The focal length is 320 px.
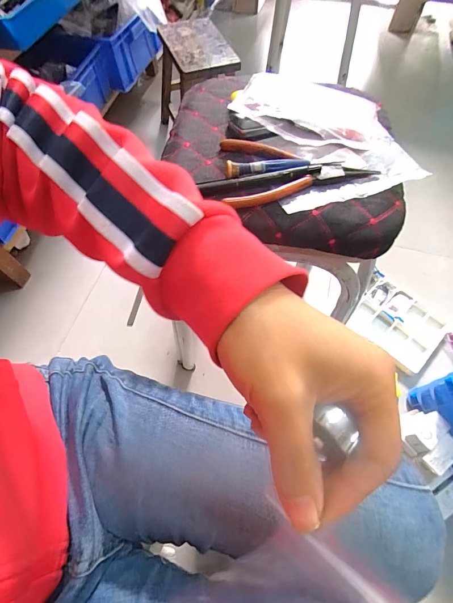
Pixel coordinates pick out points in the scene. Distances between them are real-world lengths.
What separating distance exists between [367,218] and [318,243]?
5.4 centimetres

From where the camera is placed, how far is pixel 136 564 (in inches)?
11.86

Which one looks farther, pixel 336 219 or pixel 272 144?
pixel 272 144

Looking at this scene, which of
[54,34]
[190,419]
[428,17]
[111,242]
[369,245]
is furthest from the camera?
[428,17]

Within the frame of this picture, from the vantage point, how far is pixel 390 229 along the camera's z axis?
0.325 m

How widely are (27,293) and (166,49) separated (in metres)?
0.762

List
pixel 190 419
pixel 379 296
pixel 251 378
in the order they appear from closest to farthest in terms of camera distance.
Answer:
pixel 251 378 → pixel 190 419 → pixel 379 296

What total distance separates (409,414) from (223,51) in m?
1.025

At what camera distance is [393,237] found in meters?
0.331

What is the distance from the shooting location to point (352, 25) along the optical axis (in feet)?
4.328

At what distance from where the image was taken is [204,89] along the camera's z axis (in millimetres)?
421

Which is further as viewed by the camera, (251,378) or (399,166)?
(399,166)

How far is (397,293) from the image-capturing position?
0.780 metres

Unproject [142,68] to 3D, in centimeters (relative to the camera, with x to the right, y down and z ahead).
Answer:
(-30.8, -85.3, 116.6)

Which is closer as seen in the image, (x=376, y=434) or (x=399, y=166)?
(x=376, y=434)

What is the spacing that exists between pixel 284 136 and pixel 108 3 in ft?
3.374

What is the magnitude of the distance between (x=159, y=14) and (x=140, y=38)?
0.383 feet

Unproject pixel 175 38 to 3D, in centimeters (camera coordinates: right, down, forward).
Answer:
(-14.6, -75.8, 91.8)

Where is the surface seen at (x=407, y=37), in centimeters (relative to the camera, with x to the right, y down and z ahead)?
(81.0, -118.3, 142.6)

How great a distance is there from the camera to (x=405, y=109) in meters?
1.587

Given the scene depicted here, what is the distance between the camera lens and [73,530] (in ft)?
0.881

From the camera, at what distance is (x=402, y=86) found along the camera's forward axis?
1496 mm

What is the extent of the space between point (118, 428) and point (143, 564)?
13.4cm
